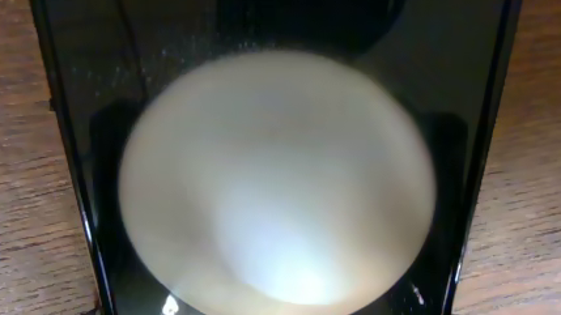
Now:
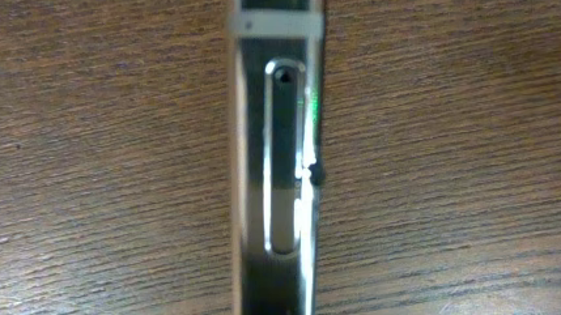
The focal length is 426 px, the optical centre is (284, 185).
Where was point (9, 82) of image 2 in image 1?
out of view
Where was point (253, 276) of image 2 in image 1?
moved
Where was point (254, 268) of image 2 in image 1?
moved
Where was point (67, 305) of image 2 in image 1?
out of view
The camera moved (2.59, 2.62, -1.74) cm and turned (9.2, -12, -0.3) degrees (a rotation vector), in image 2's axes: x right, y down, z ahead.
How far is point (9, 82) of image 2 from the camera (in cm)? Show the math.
Match in image 1: out of view, so can't triangulate
Depth ≈ 10.0 cm
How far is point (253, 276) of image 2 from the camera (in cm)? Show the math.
Match in image 1: it moved, so can't triangulate
Depth ≈ 5.6 cm
